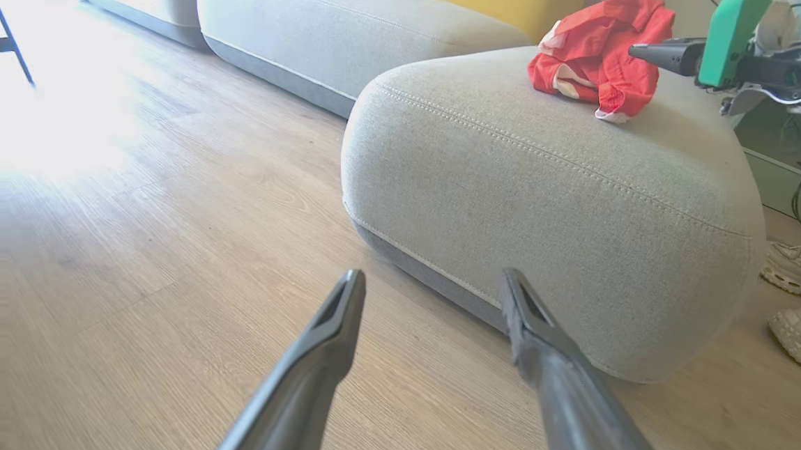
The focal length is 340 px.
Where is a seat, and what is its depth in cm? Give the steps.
Location: (544, 191)
Edges: (356, 104), (758, 273)
Apparent span = √((758 - 356)² + (273 - 104)²) = 436 px
Physical span ≈ 52.4 cm
Distance = focal length × physical span / apparent span = 340 × 52.4 / 436 = 40.9 cm
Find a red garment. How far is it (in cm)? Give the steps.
Location: (599, 59)
Edges: (555, 24), (658, 72)
Apparent span = √((658 - 555)² + (72 - 24)²) = 114 px
Physical span ≈ 13.7 cm
Distance = focal length × physical span / apparent span = 340 × 13.7 / 114 = 40.9 cm
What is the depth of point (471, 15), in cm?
102.2
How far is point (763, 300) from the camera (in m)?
0.813
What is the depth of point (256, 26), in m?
1.047
